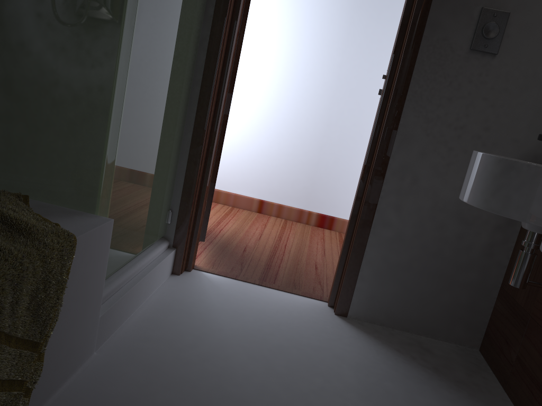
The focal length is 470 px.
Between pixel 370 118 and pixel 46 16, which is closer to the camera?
pixel 46 16

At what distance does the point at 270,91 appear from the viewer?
3.57 meters

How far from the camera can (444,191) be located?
79.0 inches

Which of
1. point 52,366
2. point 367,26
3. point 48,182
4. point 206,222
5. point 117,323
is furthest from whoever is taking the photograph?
point 367,26

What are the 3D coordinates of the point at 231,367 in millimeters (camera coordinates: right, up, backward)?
(-132, -553, -1575)

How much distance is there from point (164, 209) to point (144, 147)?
468 millimetres

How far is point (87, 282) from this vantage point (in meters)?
1.31

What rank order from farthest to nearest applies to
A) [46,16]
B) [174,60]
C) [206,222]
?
[206,222]
[174,60]
[46,16]

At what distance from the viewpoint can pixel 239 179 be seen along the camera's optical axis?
12.2 feet

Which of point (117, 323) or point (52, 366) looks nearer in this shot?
point (52, 366)

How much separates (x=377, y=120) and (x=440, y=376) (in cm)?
108

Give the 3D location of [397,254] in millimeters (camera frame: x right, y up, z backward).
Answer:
(562, -229, -2081)

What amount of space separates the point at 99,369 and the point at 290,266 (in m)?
1.40

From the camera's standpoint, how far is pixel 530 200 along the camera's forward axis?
1.34 meters

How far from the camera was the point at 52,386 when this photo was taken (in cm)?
124

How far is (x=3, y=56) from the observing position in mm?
1353

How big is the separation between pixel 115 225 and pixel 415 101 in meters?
1.29

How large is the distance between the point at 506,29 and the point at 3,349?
1.99 meters

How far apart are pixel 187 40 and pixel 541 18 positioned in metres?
1.39

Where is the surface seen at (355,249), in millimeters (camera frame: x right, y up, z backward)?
(378, -207, -2099)

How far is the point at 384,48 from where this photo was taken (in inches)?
134

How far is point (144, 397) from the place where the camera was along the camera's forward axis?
1337 mm
